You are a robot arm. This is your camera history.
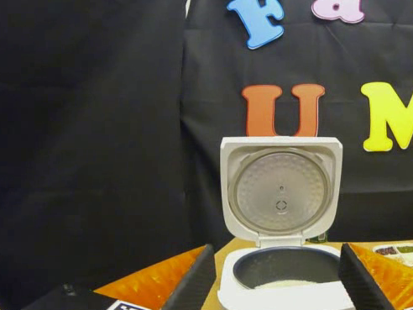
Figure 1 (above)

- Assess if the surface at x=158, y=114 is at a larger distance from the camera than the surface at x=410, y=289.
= yes
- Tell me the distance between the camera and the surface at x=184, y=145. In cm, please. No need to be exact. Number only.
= 108
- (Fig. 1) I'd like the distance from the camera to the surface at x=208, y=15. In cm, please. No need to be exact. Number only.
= 105
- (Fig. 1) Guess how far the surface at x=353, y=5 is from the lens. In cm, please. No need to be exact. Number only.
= 81
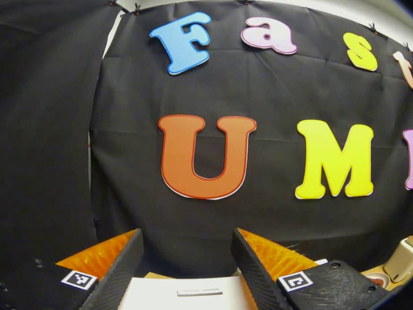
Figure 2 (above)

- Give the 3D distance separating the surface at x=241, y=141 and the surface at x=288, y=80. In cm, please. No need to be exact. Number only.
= 31
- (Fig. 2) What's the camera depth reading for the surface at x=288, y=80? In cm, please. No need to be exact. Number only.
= 58
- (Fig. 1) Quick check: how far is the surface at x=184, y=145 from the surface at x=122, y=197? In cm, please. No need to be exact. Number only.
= 36
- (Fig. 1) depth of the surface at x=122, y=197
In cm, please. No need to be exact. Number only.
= 85
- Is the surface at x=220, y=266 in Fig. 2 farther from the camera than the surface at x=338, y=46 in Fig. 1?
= no
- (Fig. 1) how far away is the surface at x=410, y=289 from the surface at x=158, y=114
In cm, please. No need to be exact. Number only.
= 96
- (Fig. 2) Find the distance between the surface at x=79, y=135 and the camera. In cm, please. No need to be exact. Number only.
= 53
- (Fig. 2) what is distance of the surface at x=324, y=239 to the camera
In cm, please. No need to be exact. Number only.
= 53
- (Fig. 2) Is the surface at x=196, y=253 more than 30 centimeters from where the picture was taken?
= yes
